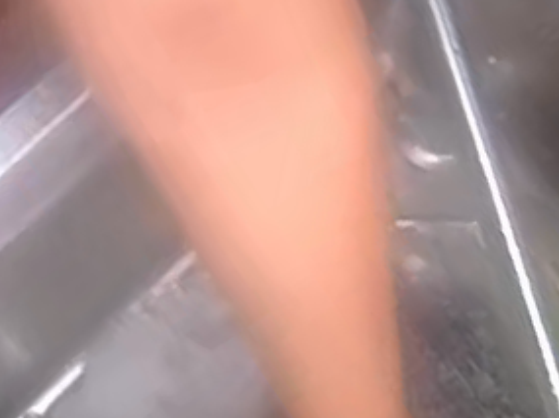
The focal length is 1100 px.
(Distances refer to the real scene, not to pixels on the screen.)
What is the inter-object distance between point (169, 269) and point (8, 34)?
0.212m

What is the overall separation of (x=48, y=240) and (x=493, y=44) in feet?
0.908

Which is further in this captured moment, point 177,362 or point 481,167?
point 177,362

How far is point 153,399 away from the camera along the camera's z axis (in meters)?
0.615

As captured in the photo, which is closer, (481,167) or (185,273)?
(481,167)

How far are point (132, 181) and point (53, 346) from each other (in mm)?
104

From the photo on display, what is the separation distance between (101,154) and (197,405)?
15.6 centimetres

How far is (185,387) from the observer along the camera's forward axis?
61.4 centimetres

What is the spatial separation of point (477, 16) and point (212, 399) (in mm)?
249

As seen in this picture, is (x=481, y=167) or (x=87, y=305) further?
(x=87, y=305)

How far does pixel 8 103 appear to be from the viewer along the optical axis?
0.450 meters

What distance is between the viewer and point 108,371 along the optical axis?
0.623 metres

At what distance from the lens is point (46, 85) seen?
453mm

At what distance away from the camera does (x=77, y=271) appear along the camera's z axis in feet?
2.098

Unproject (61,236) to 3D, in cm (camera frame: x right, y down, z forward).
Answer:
(-12.6, 1.6, 64.3)

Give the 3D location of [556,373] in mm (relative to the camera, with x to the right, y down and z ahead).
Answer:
(132, 79, 525)

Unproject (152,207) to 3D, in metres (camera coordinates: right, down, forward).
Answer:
(-0.073, -0.001, 0.638)

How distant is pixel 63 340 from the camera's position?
63.1 centimetres

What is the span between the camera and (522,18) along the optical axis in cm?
52.0

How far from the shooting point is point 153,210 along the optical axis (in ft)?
2.092

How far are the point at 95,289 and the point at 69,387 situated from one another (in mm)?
57
